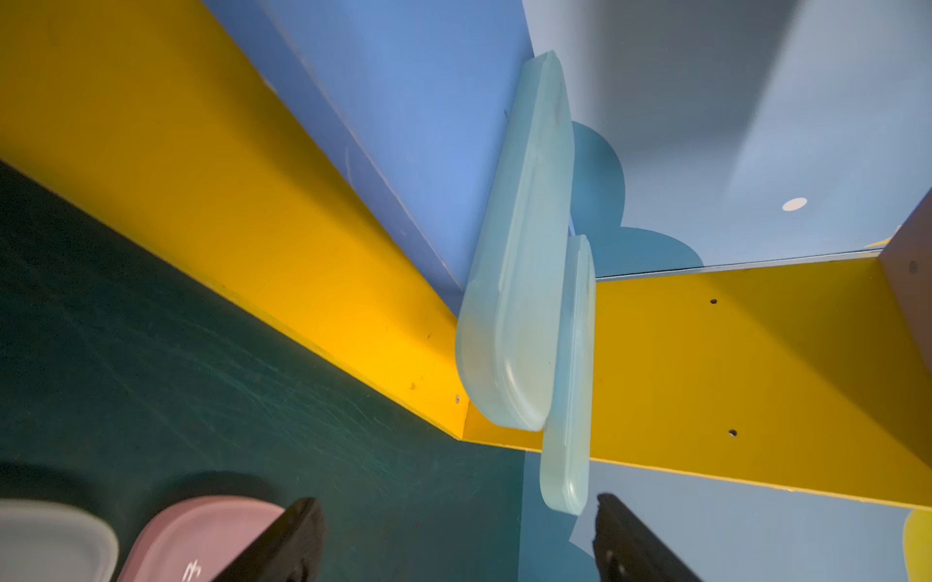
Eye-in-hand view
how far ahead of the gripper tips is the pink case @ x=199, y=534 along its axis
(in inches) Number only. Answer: 1.4
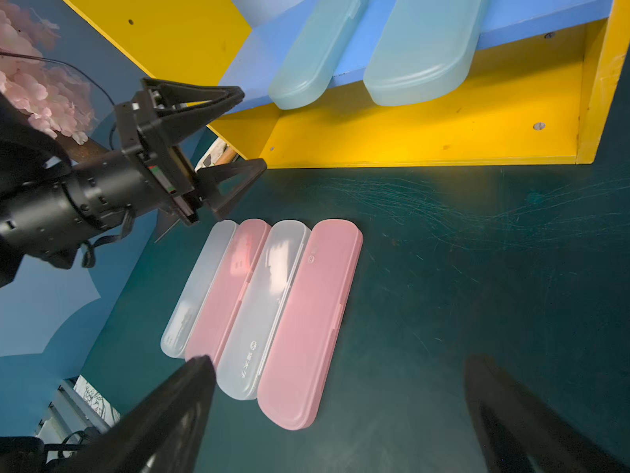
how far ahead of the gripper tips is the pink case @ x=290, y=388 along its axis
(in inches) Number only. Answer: 4.5
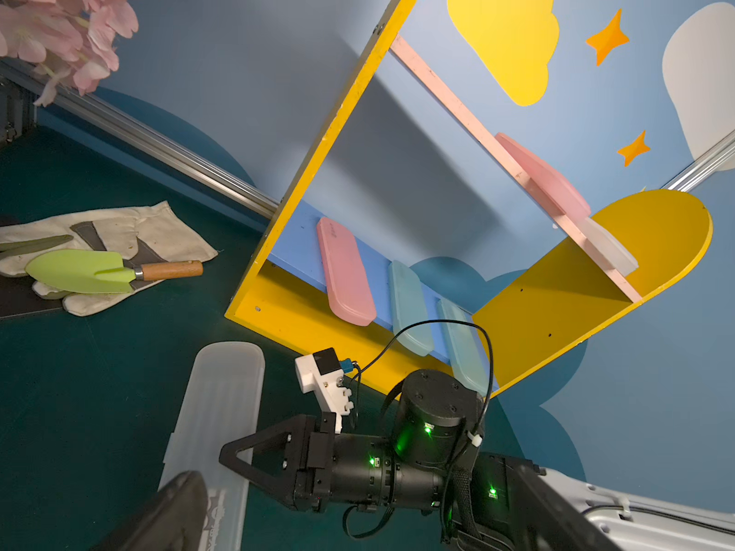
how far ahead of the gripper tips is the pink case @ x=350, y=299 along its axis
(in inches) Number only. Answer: 12.7
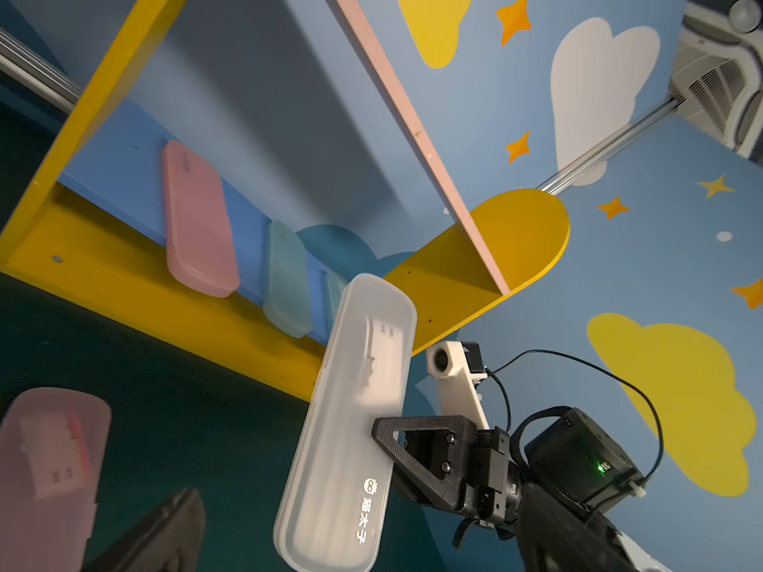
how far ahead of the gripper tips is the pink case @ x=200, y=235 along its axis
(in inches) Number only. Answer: 11.1
